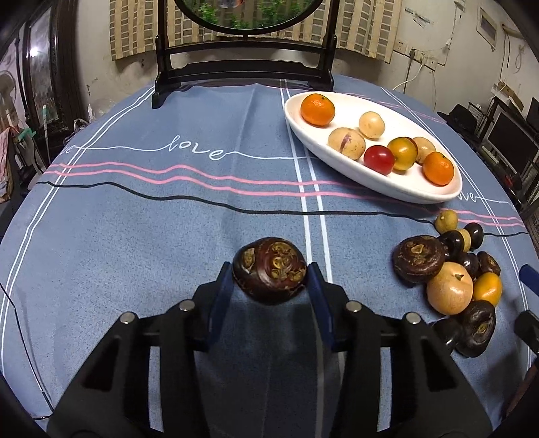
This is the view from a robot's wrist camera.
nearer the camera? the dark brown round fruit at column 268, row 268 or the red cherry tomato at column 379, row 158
dark brown round fruit
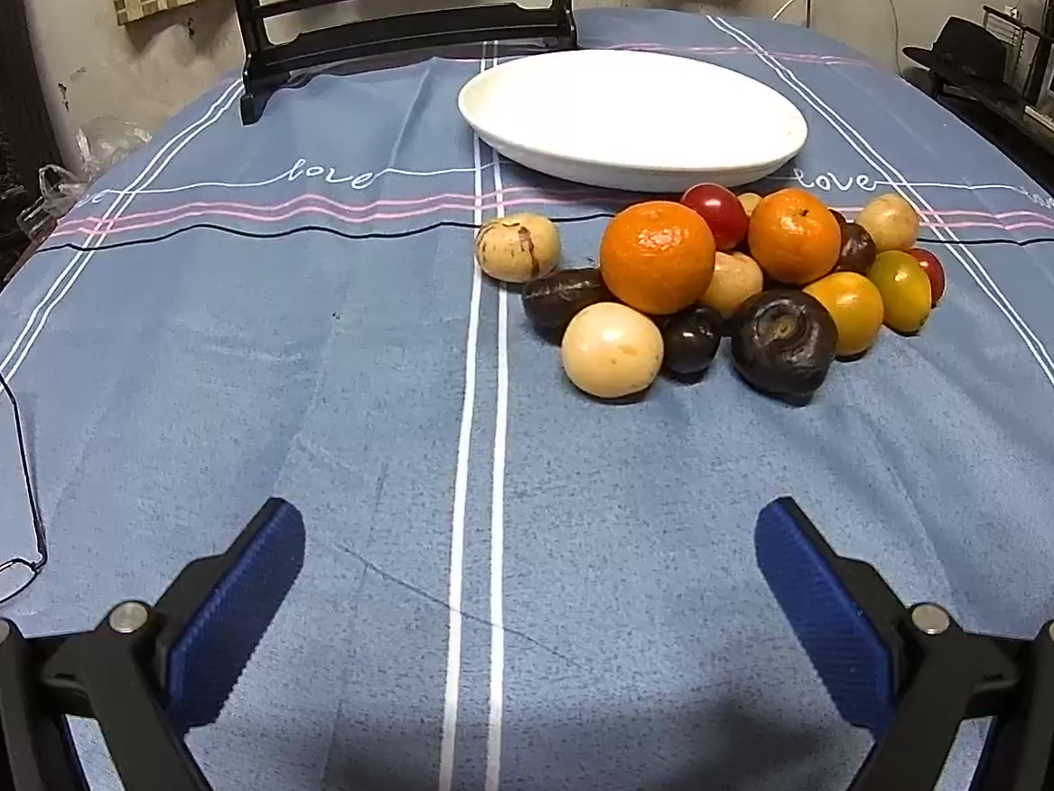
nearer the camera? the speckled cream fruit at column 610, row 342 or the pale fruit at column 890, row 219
speckled cream fruit
